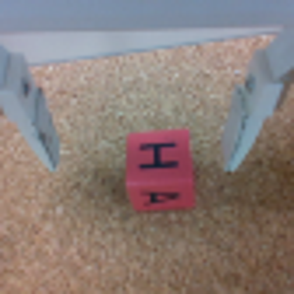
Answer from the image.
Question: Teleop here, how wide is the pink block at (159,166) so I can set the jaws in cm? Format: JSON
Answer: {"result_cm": 3.3}

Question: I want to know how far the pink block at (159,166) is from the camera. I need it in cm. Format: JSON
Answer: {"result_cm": 19.2}

